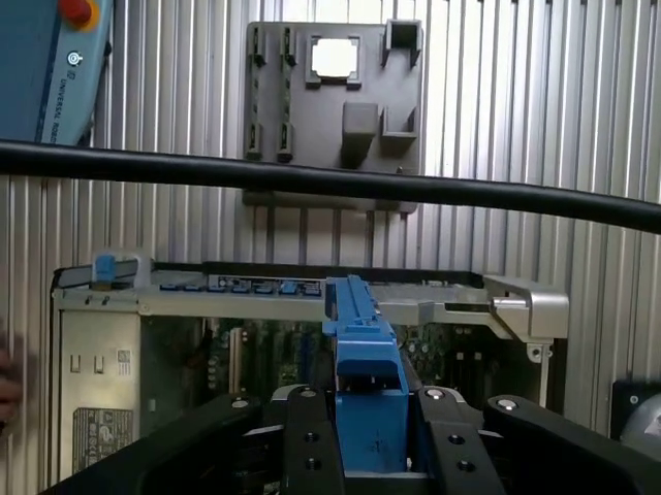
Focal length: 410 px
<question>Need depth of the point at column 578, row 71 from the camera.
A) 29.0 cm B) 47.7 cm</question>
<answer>B</answer>
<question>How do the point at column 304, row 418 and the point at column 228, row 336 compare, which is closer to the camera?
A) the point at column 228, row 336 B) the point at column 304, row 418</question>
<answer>B</answer>
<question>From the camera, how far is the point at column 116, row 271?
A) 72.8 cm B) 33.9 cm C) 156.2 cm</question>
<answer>B</answer>
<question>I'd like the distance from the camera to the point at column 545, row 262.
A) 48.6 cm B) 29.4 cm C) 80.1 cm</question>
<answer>A</answer>
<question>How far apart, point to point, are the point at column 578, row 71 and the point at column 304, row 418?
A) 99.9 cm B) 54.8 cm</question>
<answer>B</answer>
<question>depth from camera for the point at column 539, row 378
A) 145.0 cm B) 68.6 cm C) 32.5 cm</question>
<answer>C</answer>
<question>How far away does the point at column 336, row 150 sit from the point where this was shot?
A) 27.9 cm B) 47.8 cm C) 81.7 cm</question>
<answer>B</answer>
